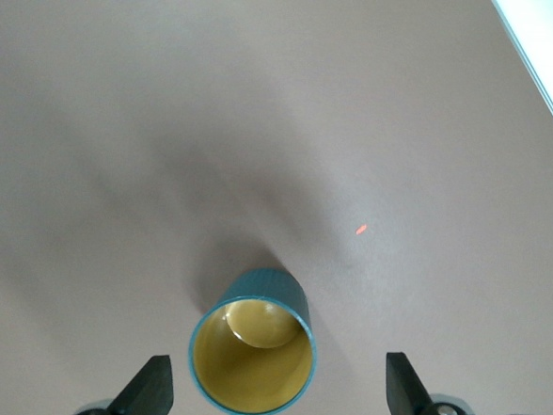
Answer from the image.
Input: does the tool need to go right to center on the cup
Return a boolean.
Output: False
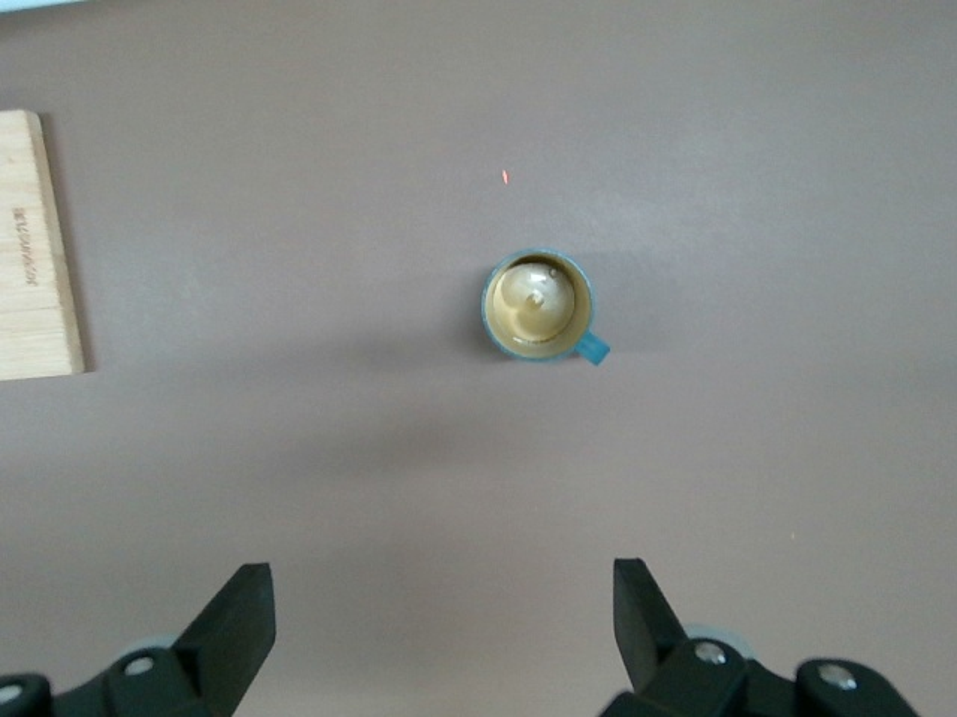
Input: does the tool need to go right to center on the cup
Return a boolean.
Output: True
